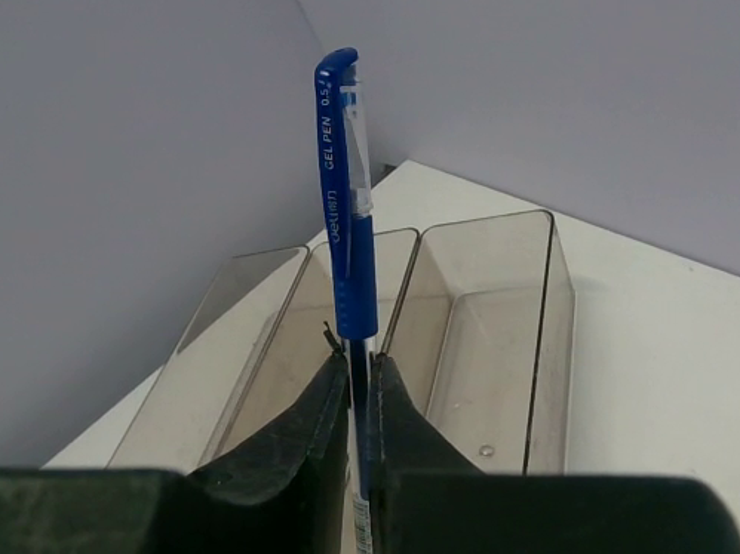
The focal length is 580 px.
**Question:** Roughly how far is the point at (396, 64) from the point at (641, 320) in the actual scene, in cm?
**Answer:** approx 25.3 centimetres

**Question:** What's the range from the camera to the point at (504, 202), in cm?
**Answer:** It's roughly 43.0 centimetres from the lens.

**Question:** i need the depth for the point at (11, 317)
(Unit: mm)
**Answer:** Estimated at 445 millimetres.

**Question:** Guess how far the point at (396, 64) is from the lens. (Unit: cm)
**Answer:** I'd estimate 43.3 centimetres.

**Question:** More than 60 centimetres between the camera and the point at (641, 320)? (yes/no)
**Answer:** no

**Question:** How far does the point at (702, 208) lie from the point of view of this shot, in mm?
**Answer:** Depth: 290 millimetres.

